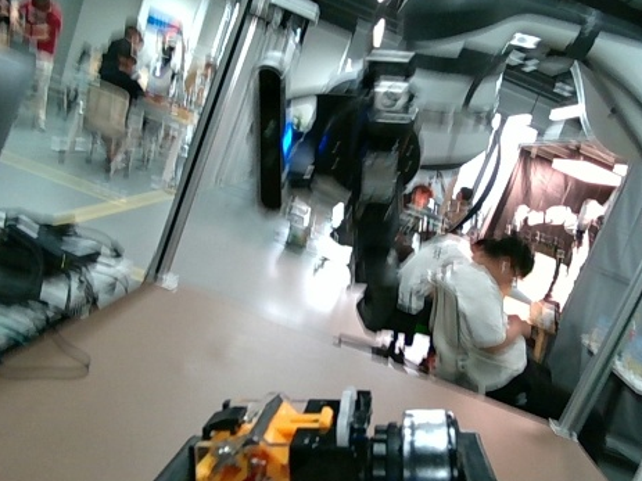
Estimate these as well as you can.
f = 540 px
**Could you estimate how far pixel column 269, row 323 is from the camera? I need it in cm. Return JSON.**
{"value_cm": 144}

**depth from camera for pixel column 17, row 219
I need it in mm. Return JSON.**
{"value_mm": 1268}

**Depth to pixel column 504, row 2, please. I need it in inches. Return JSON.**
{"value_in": 18}

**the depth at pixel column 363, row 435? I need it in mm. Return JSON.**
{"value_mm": 137}

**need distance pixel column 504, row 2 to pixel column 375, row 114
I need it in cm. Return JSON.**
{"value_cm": 17}

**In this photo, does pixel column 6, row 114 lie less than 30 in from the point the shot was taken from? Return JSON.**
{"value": false}

